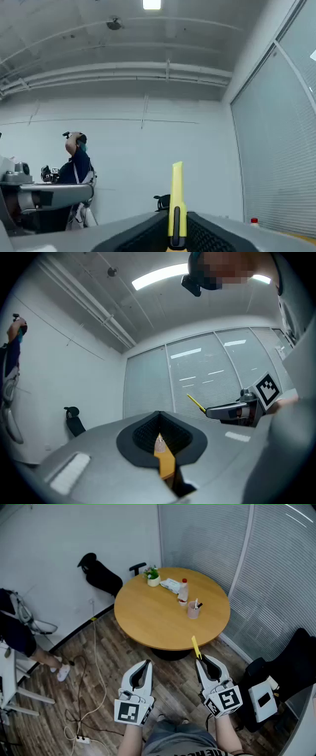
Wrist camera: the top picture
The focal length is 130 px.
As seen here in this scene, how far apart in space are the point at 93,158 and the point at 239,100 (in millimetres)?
2181

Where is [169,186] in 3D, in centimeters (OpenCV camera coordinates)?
(13.9, 77.2, 152.2)

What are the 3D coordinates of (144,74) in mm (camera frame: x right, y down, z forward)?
(-207, -747, 1890)

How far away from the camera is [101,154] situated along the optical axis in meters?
1.791

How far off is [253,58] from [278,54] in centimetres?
39.0

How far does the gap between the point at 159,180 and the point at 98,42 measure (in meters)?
2.417

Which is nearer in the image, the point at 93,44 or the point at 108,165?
the point at 108,165

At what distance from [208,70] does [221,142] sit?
3.467 ft

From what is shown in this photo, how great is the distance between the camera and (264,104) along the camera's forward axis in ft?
3.393

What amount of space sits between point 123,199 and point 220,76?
88.33 inches

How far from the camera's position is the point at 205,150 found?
171.0 cm

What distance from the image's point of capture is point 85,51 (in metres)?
2.384

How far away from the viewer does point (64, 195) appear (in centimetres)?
13.9

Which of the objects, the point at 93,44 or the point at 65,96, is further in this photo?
the point at 65,96

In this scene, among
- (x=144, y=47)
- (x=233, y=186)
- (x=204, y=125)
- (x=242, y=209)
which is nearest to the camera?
(x=242, y=209)

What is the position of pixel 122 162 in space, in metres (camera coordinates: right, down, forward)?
(-0.491, 0.479, 1.724)

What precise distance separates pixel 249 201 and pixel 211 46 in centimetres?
255.1

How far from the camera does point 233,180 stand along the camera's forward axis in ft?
4.573

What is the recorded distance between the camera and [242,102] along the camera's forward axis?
1456 mm

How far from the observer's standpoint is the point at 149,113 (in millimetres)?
2051

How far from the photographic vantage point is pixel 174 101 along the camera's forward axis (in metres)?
2.134

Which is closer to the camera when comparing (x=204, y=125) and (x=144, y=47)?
(x=204, y=125)

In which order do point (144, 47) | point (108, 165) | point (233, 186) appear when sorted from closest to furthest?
1. point (233, 186)
2. point (108, 165)
3. point (144, 47)
